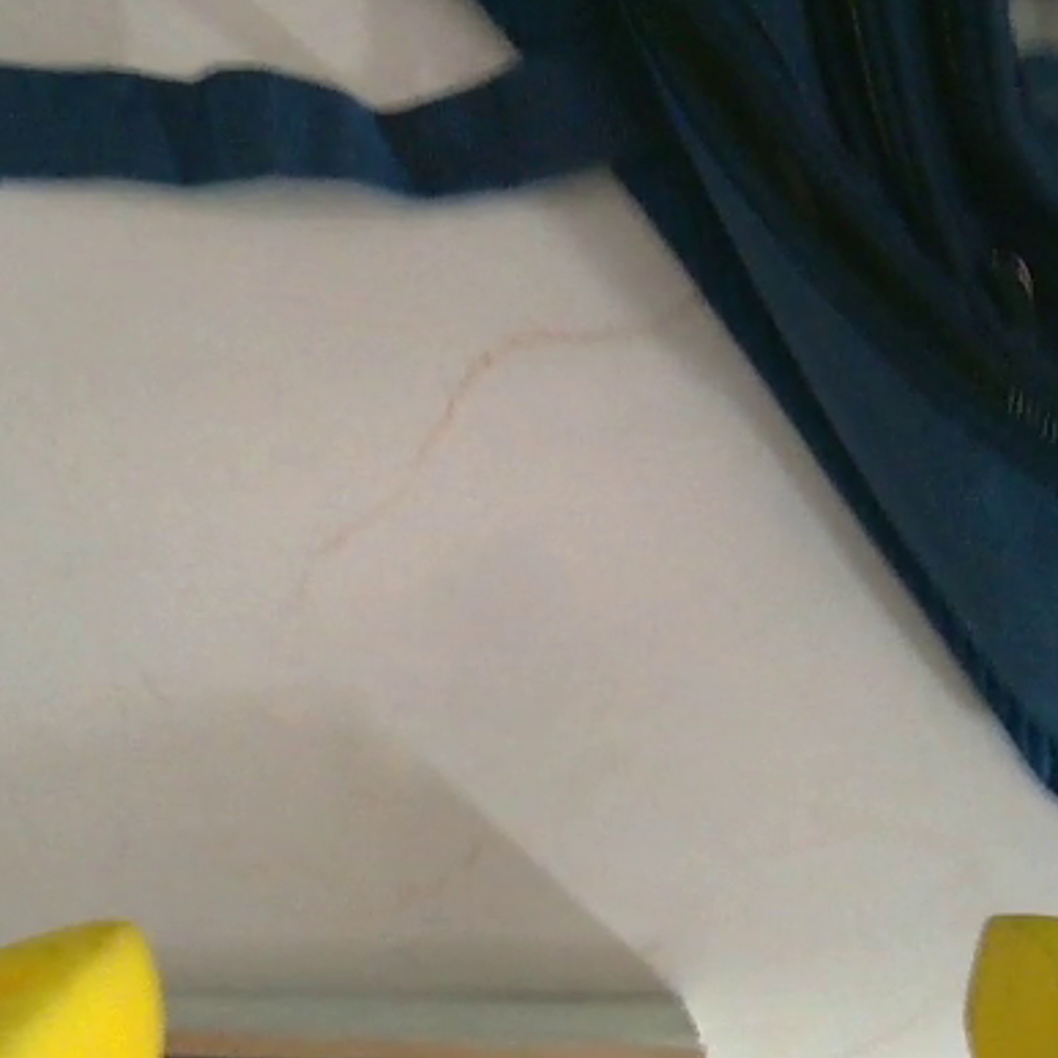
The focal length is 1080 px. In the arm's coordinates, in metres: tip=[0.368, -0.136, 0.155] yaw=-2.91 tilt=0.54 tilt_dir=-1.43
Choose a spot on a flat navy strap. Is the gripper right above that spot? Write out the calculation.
Flat navy strap: pixel (190, 127)
Where the gripper would land: (534, 780)
Gap right in the picture ~ -0.071 m
Gap up in the picture ~ 0.136 m
Picture right, in the arm's axes = (cos(yaw), sin(yaw)) = (cos(-2.91), sin(-2.91)) = (-0.973, -0.230)
Picture up, in the arm's axes = (-sin(yaw), cos(yaw)) = (0.230, -0.973)
Move = gap right * picture right + gap up * picture up = -0.071 * (-0.973, -0.230) + 0.136 * (0.230, -0.973) = (0.100, -0.116) m
New position = tip + move = (0.368, -0.136) + (0.100, -0.116) = (0.468, -0.252) m
Distance to move = sqrt(0.100**2 + (-0.116)**2) = 0.153 m
Lined up (within 0.02 m)? 0.153 >= 0.02, so no
